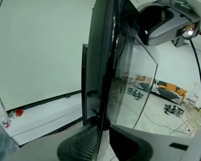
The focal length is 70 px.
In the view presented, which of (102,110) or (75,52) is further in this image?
(75,52)

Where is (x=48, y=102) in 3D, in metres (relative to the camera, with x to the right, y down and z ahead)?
(-0.760, 0.304, 0.845)

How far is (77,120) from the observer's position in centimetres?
99.7

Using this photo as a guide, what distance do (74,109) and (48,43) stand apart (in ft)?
3.000

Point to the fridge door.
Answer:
(105,50)

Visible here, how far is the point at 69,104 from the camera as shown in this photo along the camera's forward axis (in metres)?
0.900

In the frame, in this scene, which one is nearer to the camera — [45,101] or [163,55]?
[45,101]

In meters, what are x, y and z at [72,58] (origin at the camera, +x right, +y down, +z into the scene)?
(-0.390, -0.316, 0.920)

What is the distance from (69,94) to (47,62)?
1.922ft

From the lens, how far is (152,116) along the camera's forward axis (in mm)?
1250

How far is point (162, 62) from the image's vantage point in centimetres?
267.8

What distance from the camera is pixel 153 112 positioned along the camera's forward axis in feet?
4.642

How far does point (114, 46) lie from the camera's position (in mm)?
78

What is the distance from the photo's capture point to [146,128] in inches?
37.08

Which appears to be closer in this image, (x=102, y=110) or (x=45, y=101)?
(x=102, y=110)

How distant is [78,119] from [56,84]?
647mm

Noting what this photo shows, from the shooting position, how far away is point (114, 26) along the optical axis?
74mm

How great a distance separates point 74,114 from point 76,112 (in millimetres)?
45
